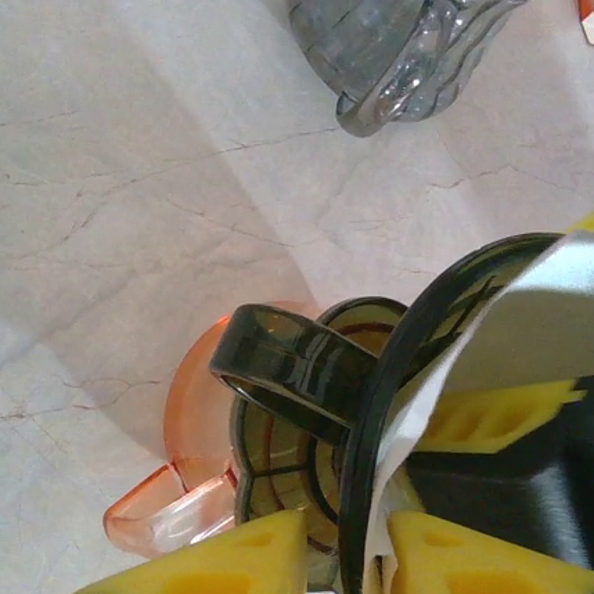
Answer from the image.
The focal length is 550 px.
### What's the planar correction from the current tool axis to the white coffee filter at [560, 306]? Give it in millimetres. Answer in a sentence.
Go 44 mm to the right and 28 mm up.

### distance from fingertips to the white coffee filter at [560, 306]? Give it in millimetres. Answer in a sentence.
The gap is 63 mm.

